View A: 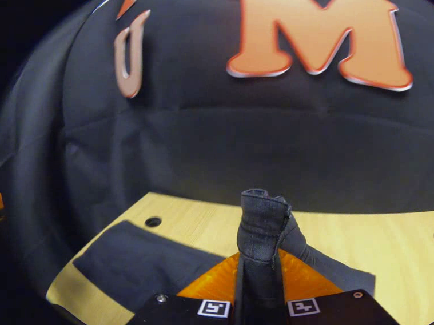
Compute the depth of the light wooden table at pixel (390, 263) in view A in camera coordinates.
24.4 centimeters

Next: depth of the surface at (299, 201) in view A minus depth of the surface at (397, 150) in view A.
22.7 centimeters

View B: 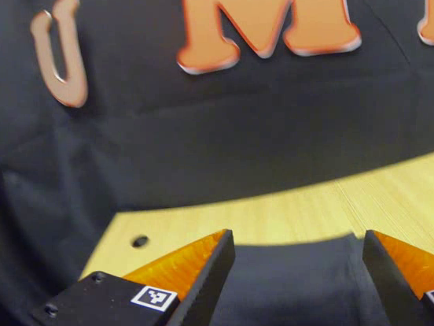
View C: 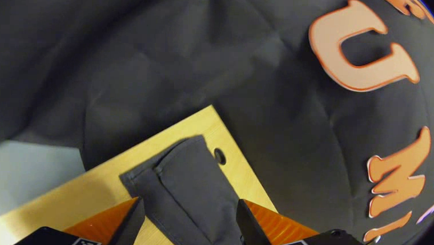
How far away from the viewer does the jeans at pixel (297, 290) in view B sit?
37.9 centimeters

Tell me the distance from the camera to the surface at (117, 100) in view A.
57.8 centimeters

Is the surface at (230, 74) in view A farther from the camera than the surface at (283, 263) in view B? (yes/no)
No

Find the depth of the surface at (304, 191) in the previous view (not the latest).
65.0 centimeters

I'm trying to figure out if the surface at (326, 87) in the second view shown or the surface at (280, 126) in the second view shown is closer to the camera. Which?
The surface at (326, 87) in the second view shown

